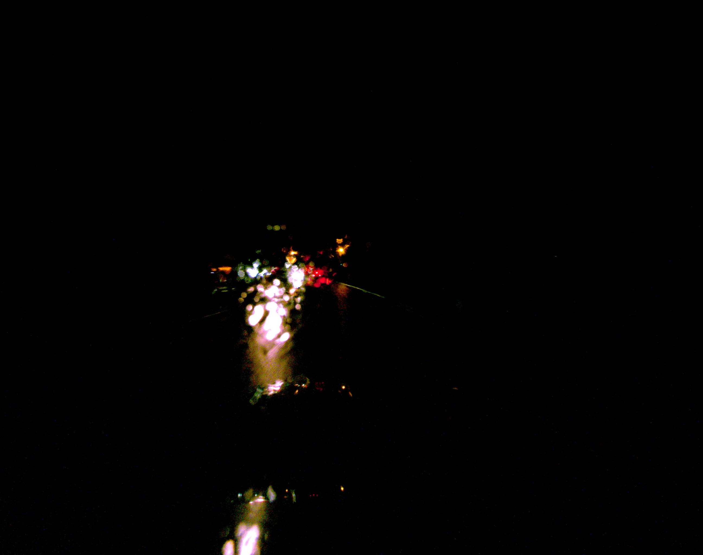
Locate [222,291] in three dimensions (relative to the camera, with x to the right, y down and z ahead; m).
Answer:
(-13.29, 1.58, 26.18)

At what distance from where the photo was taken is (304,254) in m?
56.1

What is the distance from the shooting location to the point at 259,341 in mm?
6351

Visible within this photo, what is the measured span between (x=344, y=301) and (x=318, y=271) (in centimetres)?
5615

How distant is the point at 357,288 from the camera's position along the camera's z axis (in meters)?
30.1

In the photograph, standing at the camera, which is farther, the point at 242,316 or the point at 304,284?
the point at 304,284

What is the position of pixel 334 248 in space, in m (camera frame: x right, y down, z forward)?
(-5.88, -7.21, 71.20)

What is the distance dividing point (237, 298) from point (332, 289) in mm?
45119

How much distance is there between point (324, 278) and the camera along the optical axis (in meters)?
71.3

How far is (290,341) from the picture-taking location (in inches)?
252

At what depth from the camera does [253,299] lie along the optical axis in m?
17.3

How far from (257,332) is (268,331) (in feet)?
0.99

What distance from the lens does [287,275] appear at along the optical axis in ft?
54.3

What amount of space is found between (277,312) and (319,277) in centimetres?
5505

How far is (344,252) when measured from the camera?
71.3 meters

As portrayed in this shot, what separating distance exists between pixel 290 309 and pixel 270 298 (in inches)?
53.9

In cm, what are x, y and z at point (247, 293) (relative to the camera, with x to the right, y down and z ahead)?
(-1098, 172, 2652)

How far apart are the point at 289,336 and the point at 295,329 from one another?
2.91ft

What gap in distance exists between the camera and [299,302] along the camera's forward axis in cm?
1655
